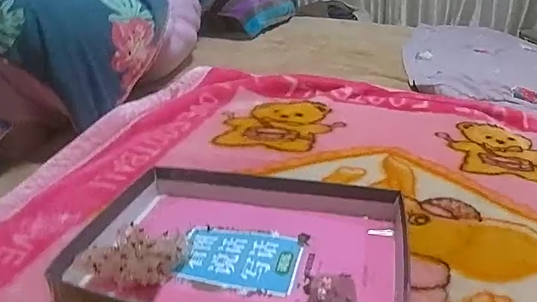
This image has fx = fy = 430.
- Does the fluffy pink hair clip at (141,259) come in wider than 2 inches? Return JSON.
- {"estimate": true}
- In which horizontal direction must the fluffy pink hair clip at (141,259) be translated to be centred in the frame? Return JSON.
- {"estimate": "right"}
